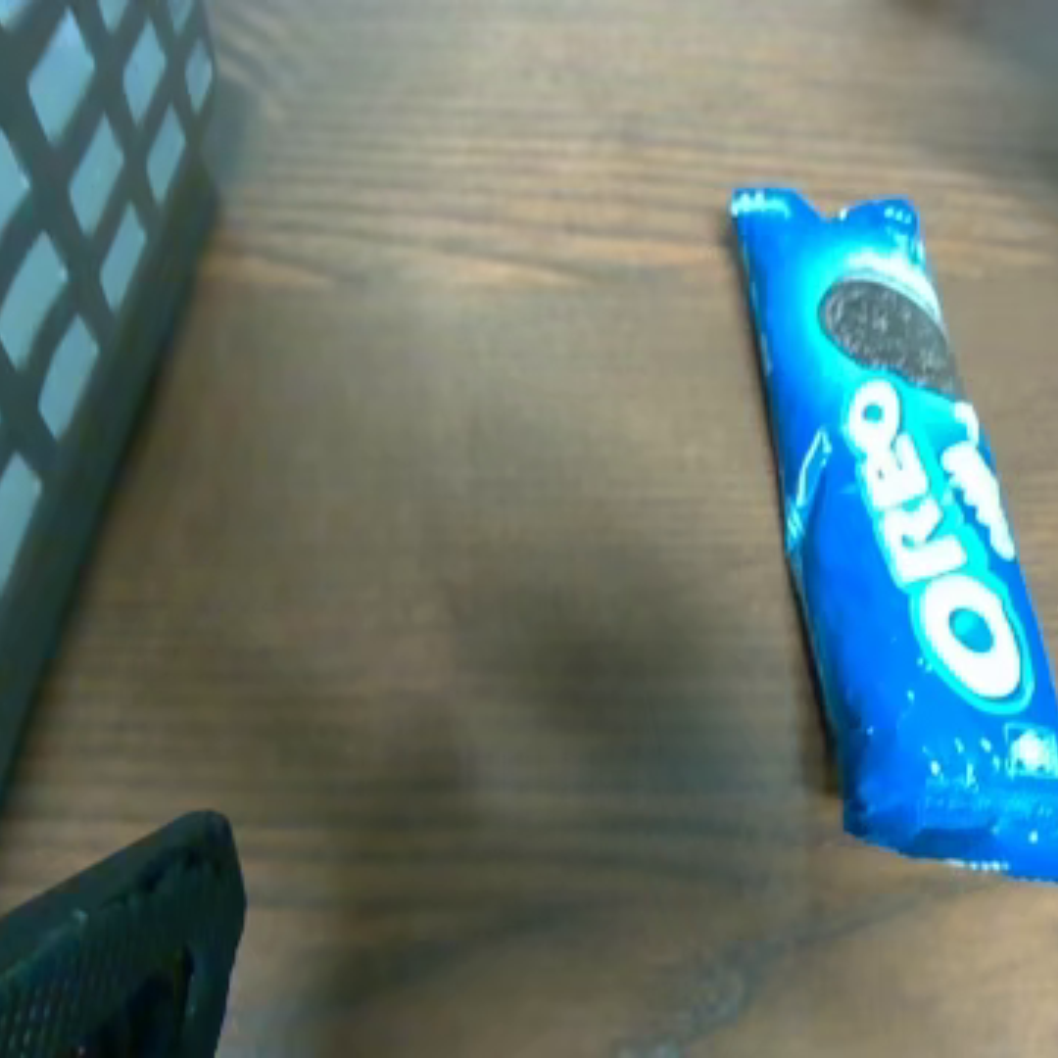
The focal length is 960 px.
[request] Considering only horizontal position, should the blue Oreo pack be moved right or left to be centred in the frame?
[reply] Left.
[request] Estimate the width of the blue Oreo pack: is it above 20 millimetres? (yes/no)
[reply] Yes.
